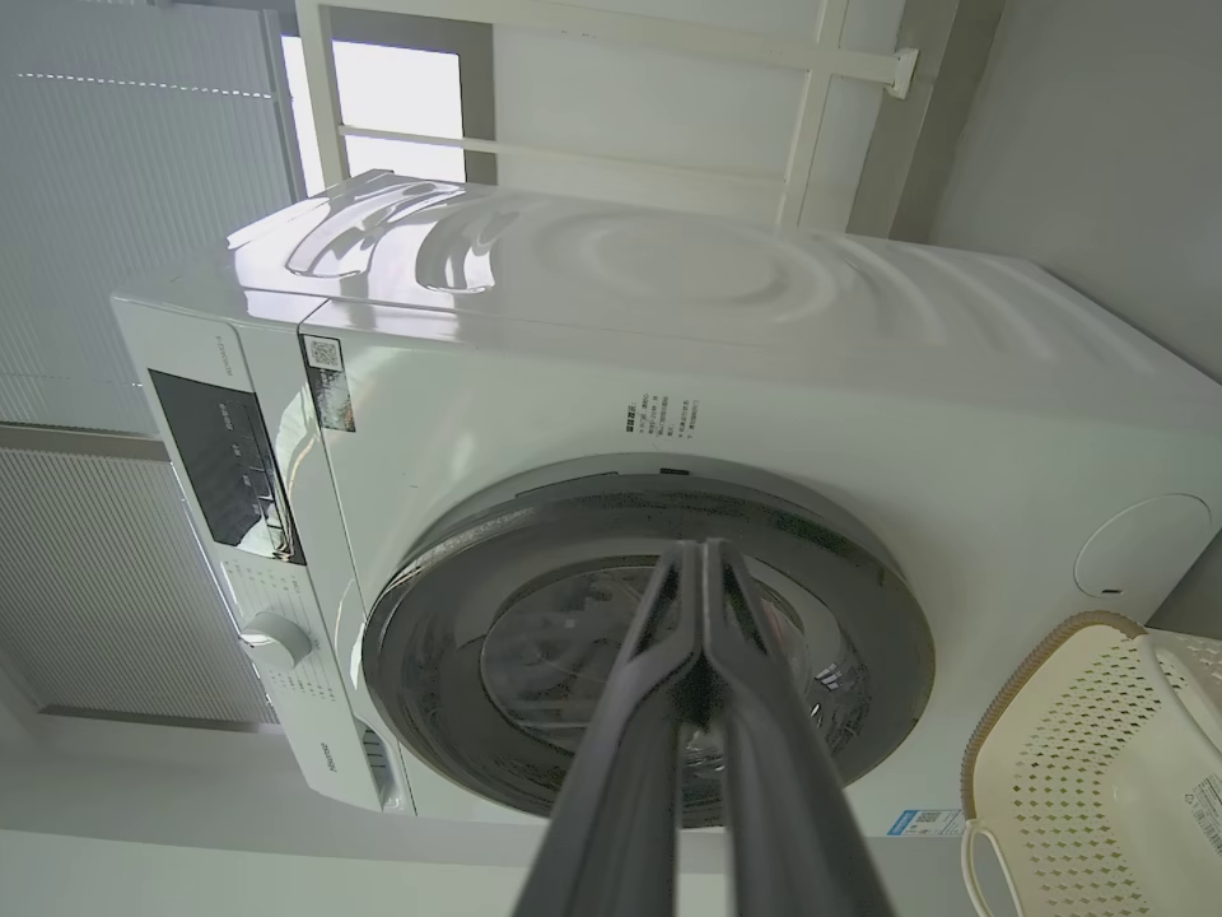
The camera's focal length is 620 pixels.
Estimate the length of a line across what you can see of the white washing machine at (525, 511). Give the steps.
Actual size ≈ 77.5 cm
Edges: (176, 464), (1162, 597)
Size in pixels = √((1162 − 176)² + (597 − 464)²) = 995 px
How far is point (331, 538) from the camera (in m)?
0.48
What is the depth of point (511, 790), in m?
0.61
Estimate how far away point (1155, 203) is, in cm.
59.1
